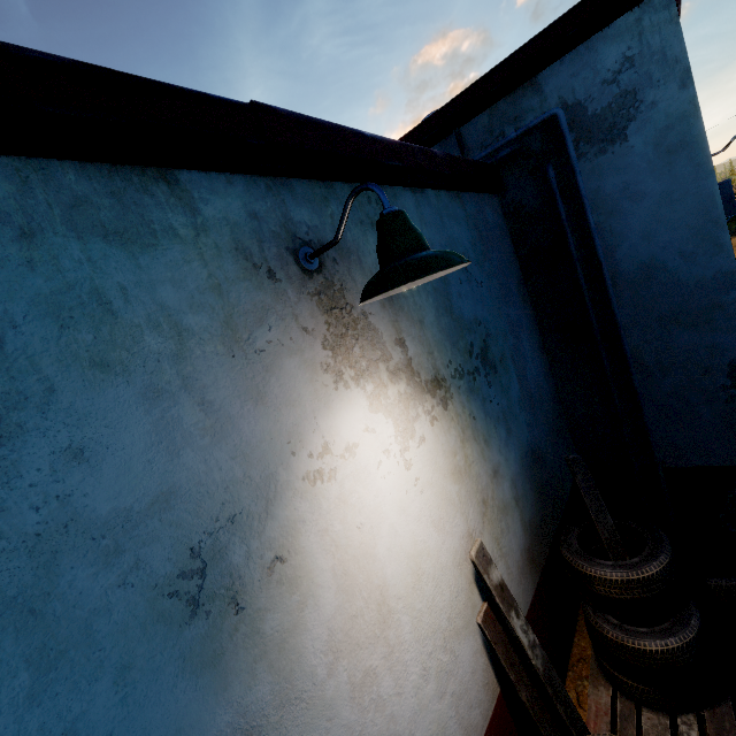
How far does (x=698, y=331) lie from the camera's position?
129 inches

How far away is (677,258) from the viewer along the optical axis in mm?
3213

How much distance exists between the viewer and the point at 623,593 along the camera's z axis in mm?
2346

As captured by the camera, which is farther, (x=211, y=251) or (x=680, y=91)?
(x=680, y=91)

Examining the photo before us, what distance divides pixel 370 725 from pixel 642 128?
4462 mm

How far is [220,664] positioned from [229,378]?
0.92 metres

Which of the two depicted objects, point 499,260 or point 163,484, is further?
point 499,260

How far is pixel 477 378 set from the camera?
2.80 meters

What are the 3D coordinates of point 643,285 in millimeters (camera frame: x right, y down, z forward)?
(2558, -764, 3418)

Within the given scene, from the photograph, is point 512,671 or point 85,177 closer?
point 85,177

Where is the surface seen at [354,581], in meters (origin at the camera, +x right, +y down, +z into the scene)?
(-0.06, 0.93, 1.61)

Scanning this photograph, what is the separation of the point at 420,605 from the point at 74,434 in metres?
1.73

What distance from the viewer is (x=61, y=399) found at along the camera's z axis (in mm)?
1000

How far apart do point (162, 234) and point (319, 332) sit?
722 mm

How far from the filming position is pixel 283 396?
1516mm

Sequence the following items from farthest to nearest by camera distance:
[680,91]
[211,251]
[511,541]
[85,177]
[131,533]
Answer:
[680,91], [511,541], [211,251], [85,177], [131,533]

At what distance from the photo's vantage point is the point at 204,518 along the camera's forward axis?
3.96 feet

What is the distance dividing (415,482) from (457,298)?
57.0 inches

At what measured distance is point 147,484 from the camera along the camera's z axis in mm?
1110

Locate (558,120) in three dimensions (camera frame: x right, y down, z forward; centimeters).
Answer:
(171, -223, 331)

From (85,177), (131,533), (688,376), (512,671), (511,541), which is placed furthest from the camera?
(688,376)

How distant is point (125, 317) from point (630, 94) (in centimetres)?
410

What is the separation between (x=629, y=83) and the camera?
10.00 feet
